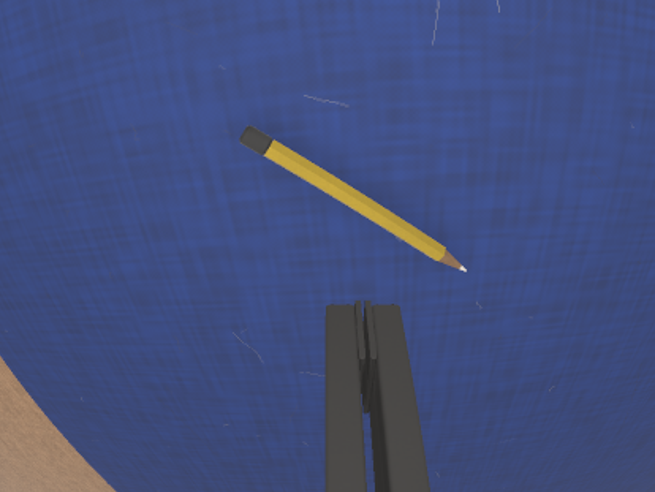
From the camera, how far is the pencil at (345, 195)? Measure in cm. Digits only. 16
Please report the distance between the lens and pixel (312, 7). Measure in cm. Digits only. 13
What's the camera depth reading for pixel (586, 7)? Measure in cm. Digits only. 12
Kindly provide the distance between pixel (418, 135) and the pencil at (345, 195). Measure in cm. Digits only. 3
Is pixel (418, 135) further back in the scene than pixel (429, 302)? no
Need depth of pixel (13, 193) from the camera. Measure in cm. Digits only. 17
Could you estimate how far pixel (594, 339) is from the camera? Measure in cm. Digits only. 21
